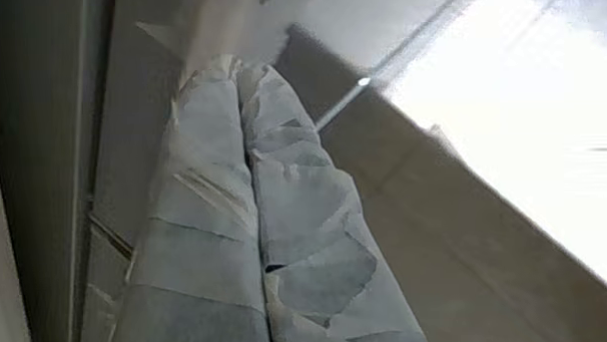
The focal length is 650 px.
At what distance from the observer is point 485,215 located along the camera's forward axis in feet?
4.828

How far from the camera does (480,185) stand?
59.16 inches

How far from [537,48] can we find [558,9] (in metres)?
0.162

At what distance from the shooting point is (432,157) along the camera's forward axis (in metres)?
1.500

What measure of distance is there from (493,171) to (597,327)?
1.174 ft

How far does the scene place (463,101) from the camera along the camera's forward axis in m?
1.595

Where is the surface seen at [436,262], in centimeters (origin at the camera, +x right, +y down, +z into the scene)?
(25.5, 17.9, 138.9)

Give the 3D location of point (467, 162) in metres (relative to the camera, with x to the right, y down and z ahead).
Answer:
(0.348, -0.021, 1.518)

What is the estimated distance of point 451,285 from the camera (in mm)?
1374

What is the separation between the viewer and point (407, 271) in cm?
135.8

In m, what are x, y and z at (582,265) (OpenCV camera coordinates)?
(0.559, 0.188, 1.479)

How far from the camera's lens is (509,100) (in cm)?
162.9

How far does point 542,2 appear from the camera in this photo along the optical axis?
1.797m

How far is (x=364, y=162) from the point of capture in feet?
4.757
